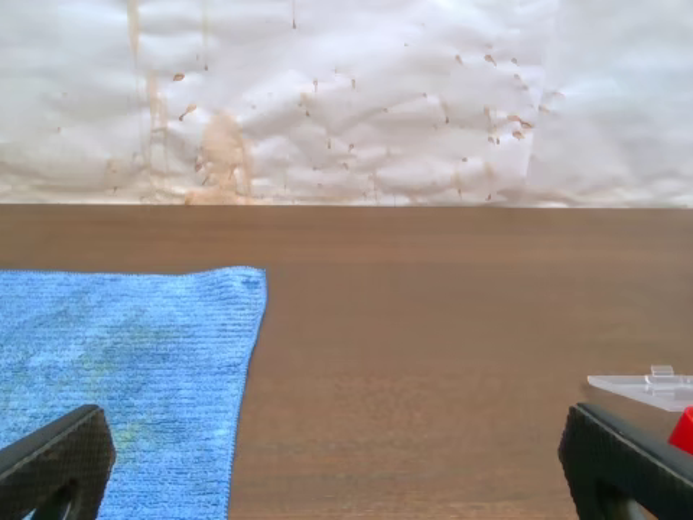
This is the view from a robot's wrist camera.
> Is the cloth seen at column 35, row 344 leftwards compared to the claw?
yes
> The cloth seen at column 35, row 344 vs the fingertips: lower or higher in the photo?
In the photo, the cloth seen at column 35, row 344 appears higher than the fingertips.
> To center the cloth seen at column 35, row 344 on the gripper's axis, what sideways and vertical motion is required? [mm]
Shift 245 millimetres to the left and 150 millimetres down.
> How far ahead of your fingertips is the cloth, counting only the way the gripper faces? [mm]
216 millimetres more.
